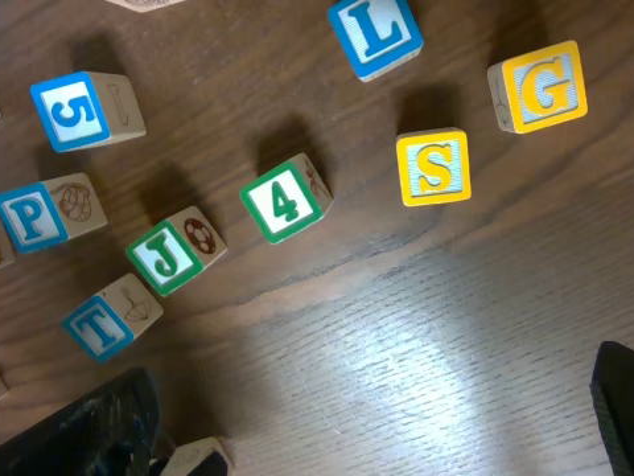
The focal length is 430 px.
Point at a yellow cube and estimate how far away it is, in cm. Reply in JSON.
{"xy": [538, 86], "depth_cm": 17.2}
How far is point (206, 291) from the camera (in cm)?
24.5
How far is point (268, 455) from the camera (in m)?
0.275
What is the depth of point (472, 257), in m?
0.227
